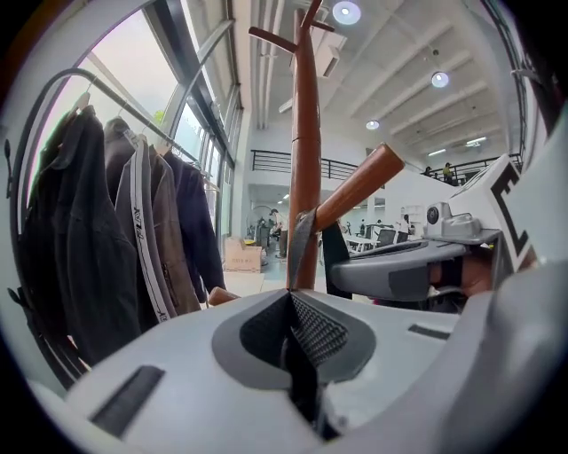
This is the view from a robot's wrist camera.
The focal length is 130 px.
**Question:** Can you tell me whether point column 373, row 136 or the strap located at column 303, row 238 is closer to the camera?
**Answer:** the strap located at column 303, row 238

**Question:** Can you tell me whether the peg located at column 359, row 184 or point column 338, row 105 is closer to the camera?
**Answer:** the peg located at column 359, row 184

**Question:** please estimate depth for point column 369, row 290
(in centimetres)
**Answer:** about 8.3 cm

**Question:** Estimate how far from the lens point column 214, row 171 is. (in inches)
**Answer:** about 83.5 in

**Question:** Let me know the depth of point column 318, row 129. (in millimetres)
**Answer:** about 129 mm

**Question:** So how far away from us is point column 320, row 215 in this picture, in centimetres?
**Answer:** about 11.2 cm

